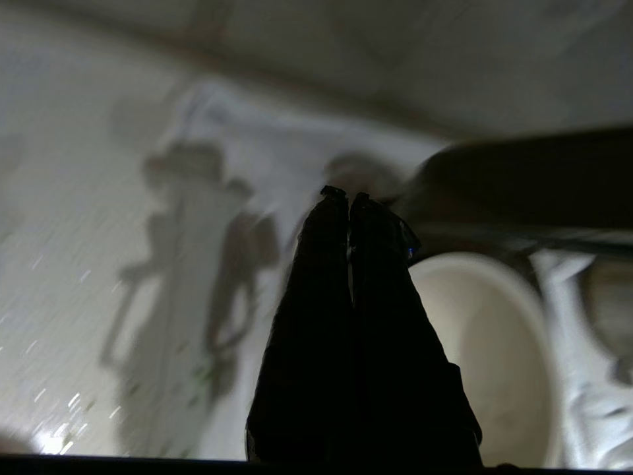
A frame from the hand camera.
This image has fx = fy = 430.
What's the depth of the pot located at [494, 343] in this frame, in centimeters? Roughly is fine. Just the number.
43
I'm checking: the spot at pixel [179, 411] further than 19 cm from the camera?
Yes
Quick one: depth of the spot at pixel [326, 63], in centimeters? Roughly is fine. Just the number.
44
Tell me how far into the scene the spot at pixel [303, 80] sits, measured from the camera. In centimeters, please. Roughly is fine. Just the number.
46
What's the camera's distance to the spot at pixel [632, 54], in centimeters? Roughly is fine. Just the number.
45
